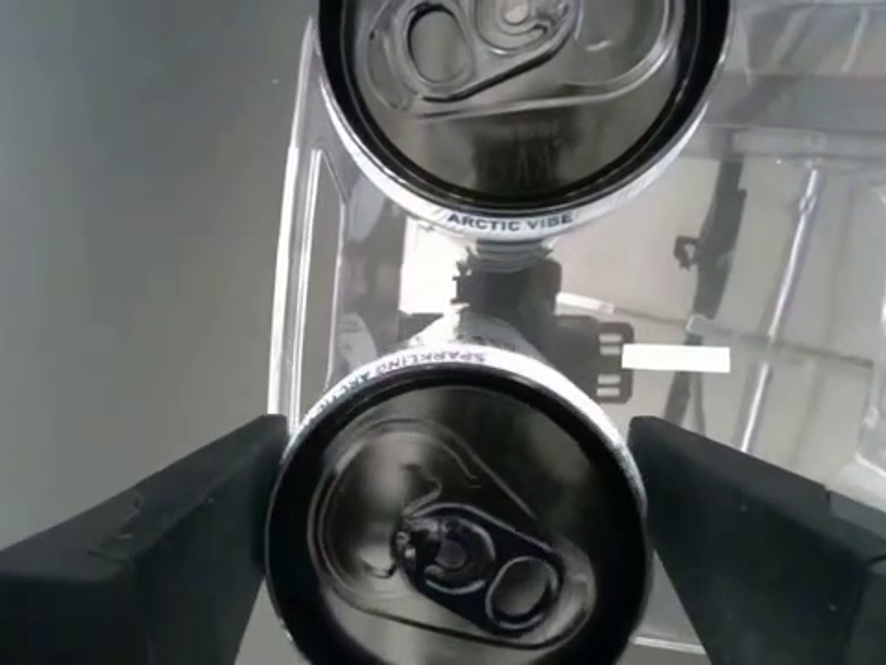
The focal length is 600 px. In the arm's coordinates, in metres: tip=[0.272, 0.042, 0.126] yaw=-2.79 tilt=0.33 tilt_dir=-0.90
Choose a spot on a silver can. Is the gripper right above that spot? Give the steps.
Silver can: at (454, 523)
Spot straight below the gripper: (472, 442)
Offset right in the picture ≈ -0.002 m
Offset up in the picture ≈ -0.007 m
Picture right, in the arm's axes = (cos(yaw), sin(yaw)) = (cos(-2.79), sin(-2.79)) = (-0.939, -0.344)
Picture up, in the arm's axes = (-sin(yaw), cos(yaw)) = (0.344, -0.939)
Move = offset right × picture right + offset up × picture up = -0.002 × (-0.939, -0.344) + (-0.007) × (0.344, -0.939) = (-0.001, 0.007) m
Goal = tip + move = (0.272, 0.042) + (-0.001, 0.007) = (0.271, 0.049) m
Length of the move = √((-0.001)² + 0.007²) = 0.007 m
Lined up (within 0.02 m)? 0.007 < 0.02, so yes
